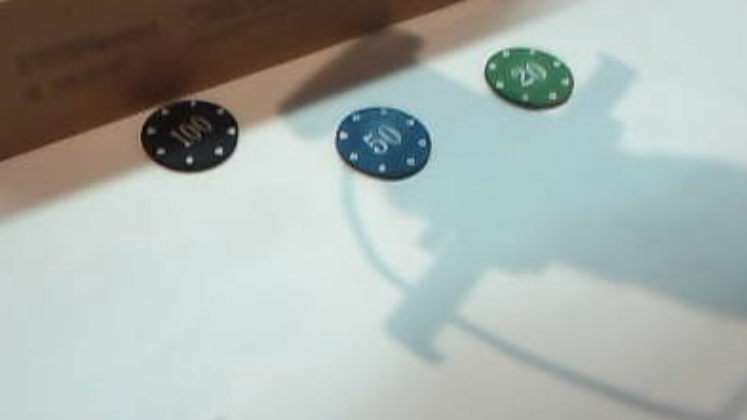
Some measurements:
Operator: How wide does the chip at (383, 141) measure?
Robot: 3.7 centimeters
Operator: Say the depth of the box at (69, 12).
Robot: 30.7 centimeters
